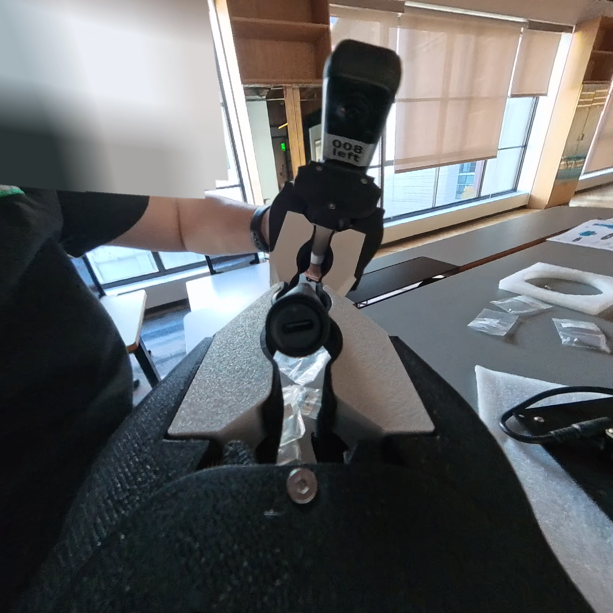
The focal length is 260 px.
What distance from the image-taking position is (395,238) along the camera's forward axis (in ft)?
13.507

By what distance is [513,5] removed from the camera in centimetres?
344.7

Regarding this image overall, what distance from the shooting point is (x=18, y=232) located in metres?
0.172

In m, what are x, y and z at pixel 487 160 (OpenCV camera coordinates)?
(3.321, -2.688, 4.722)

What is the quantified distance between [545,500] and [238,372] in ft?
0.724

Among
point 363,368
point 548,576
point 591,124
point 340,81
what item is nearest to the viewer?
point 548,576

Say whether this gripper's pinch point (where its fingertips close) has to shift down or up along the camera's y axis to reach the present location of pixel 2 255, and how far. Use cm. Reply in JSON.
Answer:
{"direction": "up", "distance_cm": 1.8}

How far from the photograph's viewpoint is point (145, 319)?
2.749 metres

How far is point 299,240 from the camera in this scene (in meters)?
0.195

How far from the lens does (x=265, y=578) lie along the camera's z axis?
0.130ft

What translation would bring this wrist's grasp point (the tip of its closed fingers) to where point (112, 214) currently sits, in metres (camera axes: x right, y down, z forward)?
(-0.216, -0.090, 0.136)

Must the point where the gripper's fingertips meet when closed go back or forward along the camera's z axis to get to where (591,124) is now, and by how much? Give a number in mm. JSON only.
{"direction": "forward", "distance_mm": 4459}

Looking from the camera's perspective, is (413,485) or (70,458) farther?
(70,458)

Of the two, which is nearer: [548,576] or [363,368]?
[548,576]

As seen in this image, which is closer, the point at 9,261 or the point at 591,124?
the point at 9,261

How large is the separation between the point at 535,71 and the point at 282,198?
21.716 ft

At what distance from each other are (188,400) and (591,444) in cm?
27.2

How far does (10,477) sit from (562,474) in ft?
1.099

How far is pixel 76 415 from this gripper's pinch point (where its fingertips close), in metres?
0.182

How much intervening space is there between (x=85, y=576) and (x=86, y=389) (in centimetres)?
20.0

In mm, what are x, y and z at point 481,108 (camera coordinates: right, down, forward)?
(2729, -3087, 4008)

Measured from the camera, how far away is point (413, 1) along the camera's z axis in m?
2.913

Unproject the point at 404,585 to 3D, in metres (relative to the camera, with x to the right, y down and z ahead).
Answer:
(0.015, 0.042, 0.039)

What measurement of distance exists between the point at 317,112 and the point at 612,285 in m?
3.785

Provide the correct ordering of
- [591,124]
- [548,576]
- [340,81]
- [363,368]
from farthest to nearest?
[591,124], [340,81], [363,368], [548,576]

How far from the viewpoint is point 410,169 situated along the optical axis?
12.811 feet

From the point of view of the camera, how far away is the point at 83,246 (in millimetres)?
295
